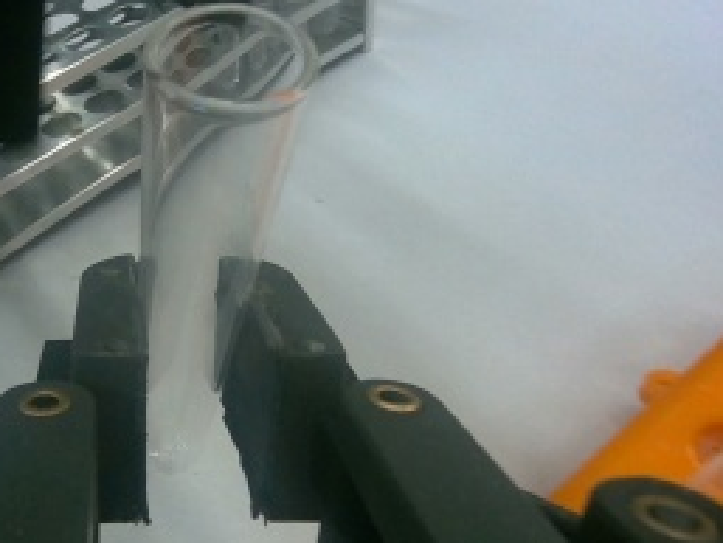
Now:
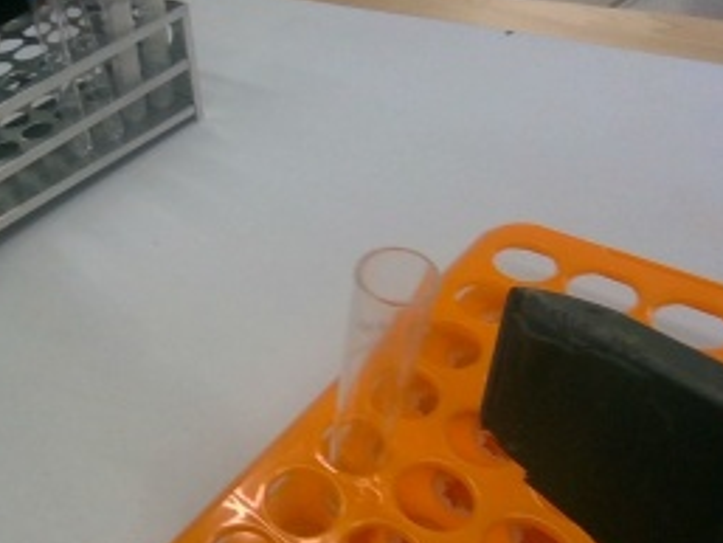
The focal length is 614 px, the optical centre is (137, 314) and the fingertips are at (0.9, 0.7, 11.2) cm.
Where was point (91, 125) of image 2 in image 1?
[243, 52]
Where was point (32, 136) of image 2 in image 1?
[192, 63]
